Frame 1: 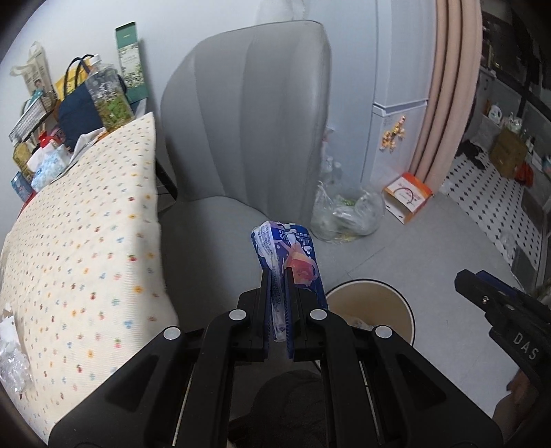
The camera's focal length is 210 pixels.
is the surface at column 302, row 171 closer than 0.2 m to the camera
no
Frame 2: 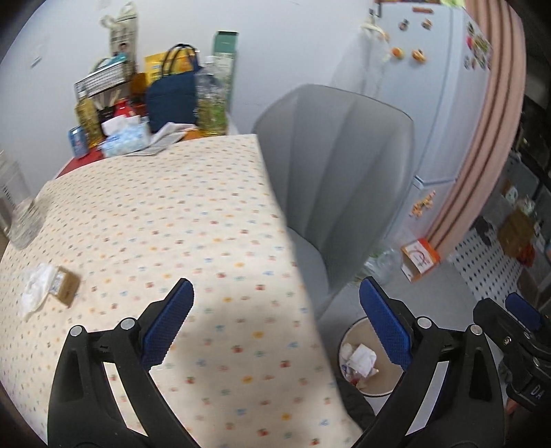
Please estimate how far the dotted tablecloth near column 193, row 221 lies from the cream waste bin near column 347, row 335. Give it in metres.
Roughly 0.472 m.
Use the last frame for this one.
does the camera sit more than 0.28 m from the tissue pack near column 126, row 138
yes
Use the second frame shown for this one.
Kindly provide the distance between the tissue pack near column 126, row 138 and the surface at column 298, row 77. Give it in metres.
Estimated: 0.813 m.
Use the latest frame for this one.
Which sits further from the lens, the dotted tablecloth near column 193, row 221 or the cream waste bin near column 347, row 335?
Looks like the cream waste bin.
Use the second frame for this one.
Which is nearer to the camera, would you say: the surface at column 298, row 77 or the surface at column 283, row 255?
The surface at column 283, row 255 is nearer the lens.
